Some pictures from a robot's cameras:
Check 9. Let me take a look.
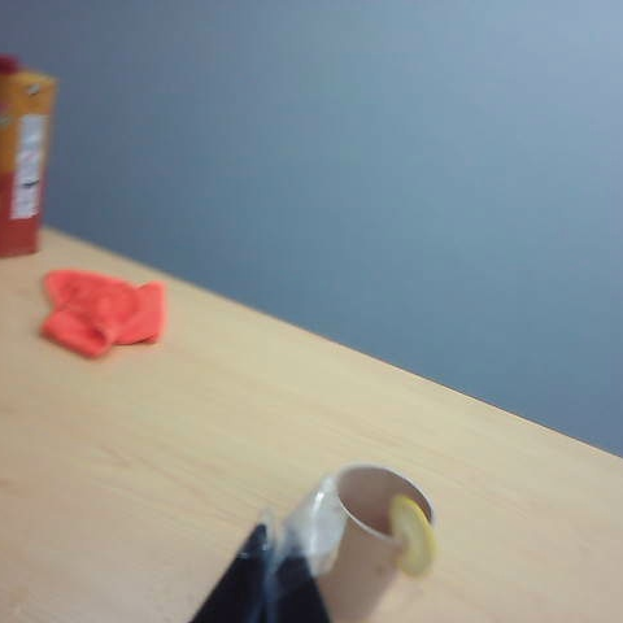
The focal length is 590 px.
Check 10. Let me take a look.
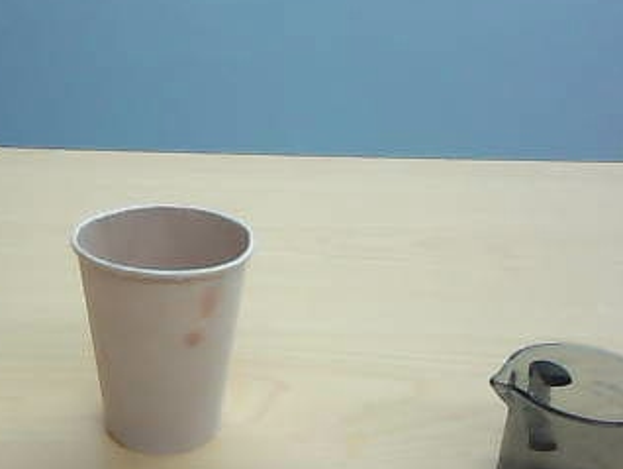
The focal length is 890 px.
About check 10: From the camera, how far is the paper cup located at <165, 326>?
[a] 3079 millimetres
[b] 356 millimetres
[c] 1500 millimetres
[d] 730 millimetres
[b]
